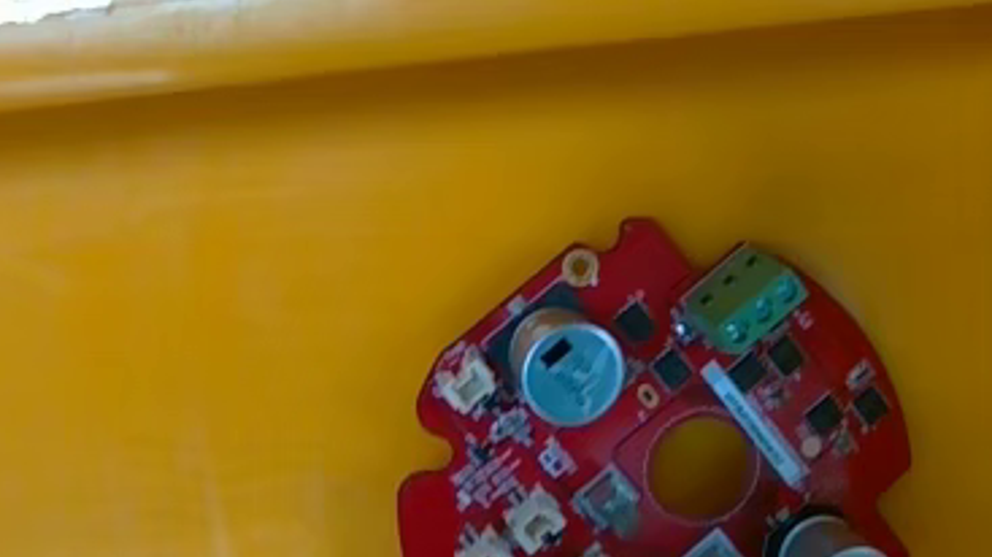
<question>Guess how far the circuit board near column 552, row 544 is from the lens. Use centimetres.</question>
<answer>I'd say 18.1 centimetres.</answer>
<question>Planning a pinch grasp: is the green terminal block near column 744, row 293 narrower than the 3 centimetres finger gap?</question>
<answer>Yes.</answer>
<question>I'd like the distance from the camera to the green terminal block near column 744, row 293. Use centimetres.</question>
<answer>It's 17.1 centimetres away.</answer>
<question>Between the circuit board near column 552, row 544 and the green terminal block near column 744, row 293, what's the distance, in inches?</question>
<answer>About 2.1 inches, straight-line.</answer>
